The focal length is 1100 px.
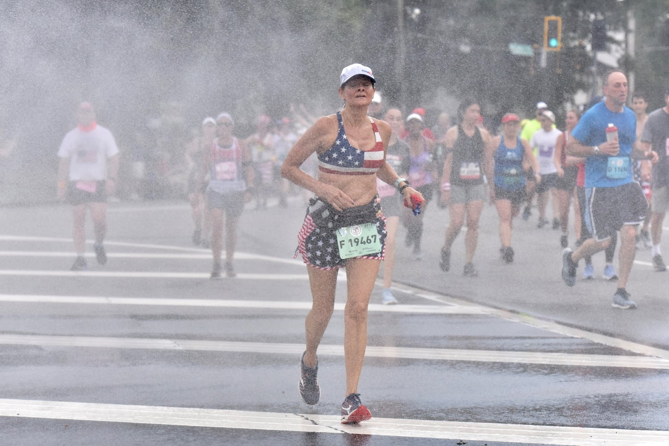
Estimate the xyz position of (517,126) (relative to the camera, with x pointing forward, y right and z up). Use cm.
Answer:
(1217, 203, 106)

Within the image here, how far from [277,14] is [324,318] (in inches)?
441

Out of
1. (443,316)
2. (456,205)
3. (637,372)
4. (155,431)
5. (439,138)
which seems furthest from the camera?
(439,138)

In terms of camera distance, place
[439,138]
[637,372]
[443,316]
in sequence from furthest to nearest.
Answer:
[439,138]
[443,316]
[637,372]

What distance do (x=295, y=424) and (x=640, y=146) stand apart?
20.7ft

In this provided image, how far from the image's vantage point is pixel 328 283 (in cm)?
529

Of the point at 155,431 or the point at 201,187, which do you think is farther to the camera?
the point at 201,187

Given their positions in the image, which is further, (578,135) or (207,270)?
(207,270)

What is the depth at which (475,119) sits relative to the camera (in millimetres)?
11086

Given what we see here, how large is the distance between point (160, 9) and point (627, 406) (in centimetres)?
1109

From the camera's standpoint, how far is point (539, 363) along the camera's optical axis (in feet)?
20.8

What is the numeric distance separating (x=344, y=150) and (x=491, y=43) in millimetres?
21418

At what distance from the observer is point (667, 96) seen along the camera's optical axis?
413 inches

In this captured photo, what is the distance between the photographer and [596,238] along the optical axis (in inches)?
345

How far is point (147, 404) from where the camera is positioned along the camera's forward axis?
208 inches

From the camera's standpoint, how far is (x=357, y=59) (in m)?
21.0

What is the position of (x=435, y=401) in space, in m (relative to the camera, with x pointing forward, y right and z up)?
(5.38, 0.49, -0.87)

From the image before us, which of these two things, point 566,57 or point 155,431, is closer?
point 155,431

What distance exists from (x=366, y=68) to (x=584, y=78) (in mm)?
26204

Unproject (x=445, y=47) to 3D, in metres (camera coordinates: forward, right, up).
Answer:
(26.59, 2.67, 4.26)

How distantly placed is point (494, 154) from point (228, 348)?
5824 millimetres

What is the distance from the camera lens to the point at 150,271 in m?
11.3

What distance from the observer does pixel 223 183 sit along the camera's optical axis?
11.0m
